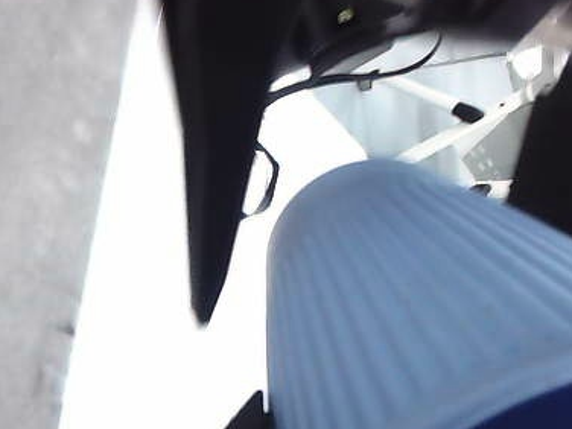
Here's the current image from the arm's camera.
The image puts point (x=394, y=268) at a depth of 99 millimeters.
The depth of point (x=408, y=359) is 80 millimeters.
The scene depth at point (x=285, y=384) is 98 millimeters.
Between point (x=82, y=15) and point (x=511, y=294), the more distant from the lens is point (x=82, y=15).
